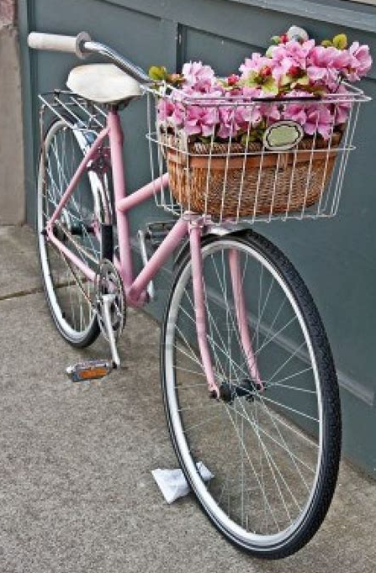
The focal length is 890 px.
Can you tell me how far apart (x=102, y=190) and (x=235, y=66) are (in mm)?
688

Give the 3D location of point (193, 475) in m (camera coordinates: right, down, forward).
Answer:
(0.02, 0.64, 3.01)

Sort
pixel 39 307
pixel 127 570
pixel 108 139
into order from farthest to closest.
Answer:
1. pixel 39 307
2. pixel 108 139
3. pixel 127 570

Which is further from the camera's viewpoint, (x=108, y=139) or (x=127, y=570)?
(x=108, y=139)

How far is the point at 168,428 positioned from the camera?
3.14m

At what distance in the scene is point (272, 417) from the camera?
320cm

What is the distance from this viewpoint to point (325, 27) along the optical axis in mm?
2901

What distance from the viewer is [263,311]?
3.46 m

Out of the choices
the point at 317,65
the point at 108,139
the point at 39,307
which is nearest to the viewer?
the point at 317,65

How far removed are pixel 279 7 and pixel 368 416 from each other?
1.44 metres

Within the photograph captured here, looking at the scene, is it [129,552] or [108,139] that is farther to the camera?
[108,139]

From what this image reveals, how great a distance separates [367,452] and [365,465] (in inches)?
2.3

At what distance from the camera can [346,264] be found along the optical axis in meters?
3.07

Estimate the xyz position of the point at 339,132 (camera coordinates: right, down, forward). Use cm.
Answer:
(40, -41, 235)

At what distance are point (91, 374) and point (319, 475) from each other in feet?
3.76

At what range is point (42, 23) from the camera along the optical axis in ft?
15.6

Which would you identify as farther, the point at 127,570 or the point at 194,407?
the point at 194,407

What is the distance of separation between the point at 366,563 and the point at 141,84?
164 cm

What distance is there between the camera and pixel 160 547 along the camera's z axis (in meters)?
2.83

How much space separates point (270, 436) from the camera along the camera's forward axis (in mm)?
3277

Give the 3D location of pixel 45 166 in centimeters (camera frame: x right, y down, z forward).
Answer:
(-66, -55, 409)

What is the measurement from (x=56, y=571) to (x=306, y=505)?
31.5 inches

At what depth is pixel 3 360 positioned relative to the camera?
3908 millimetres
